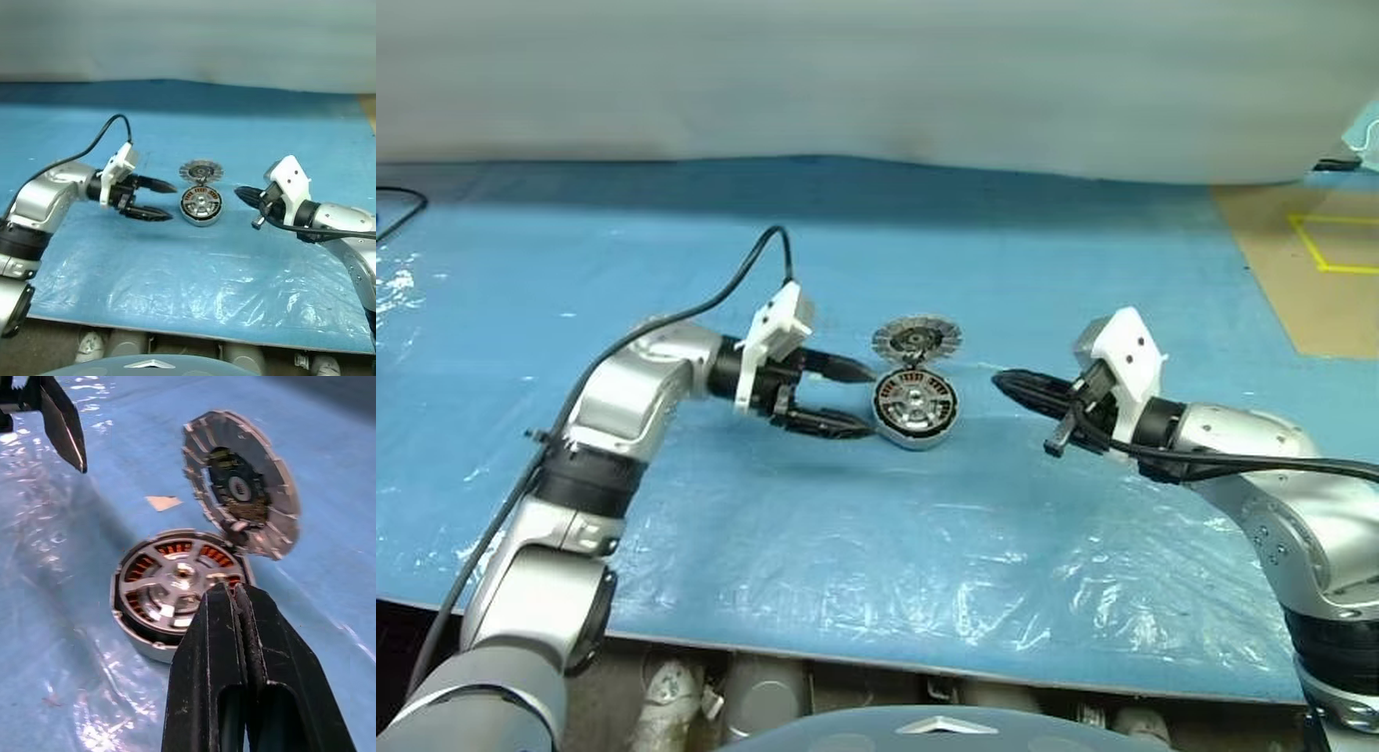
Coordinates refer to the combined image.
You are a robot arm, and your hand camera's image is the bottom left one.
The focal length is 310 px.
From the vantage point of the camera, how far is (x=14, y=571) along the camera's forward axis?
0.25 m

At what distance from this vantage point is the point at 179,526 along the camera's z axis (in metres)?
0.28

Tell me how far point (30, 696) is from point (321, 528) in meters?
0.26

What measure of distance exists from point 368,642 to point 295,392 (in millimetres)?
391

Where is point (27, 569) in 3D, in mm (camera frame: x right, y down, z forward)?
(-129, 4, 252)

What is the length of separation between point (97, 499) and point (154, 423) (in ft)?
0.52

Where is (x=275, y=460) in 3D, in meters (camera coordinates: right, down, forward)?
(0.041, -0.049, 0.145)

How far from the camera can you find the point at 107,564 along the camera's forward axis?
9.93 inches

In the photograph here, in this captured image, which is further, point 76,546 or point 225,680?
point 76,546

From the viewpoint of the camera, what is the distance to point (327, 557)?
24.9 centimetres

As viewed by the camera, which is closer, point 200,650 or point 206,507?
point 200,650

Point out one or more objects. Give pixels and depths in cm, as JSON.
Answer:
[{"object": "spoked rotor", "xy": [177, 579], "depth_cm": 19.6}, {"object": "lid", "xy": [242, 482], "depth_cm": 17.3}]

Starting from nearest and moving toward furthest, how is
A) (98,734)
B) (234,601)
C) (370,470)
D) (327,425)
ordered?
(234,601) < (98,734) < (370,470) < (327,425)

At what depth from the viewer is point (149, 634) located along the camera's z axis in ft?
0.59

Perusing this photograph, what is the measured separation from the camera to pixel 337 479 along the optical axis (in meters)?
0.31

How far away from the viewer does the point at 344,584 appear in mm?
232

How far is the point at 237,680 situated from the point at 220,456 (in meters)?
0.14

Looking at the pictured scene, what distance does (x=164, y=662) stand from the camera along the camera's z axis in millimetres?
198
